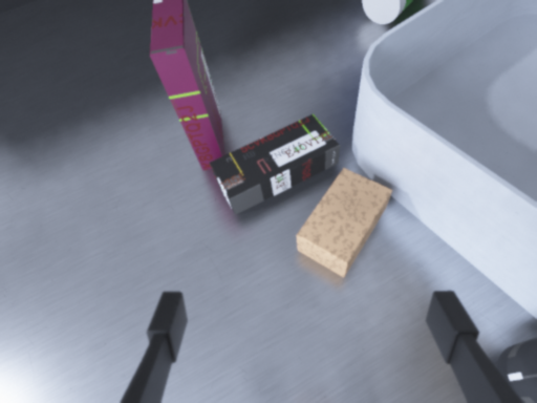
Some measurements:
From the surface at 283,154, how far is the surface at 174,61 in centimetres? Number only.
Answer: 12
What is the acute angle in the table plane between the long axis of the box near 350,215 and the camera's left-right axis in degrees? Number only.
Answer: 55
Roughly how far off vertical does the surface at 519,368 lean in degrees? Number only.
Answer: 0
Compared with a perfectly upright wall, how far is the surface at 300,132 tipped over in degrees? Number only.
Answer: 90
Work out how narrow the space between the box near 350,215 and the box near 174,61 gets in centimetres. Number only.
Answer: 11
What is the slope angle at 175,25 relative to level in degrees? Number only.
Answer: 0
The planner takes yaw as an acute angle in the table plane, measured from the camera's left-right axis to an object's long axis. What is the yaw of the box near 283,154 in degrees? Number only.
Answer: 27
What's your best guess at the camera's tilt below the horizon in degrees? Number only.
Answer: 59
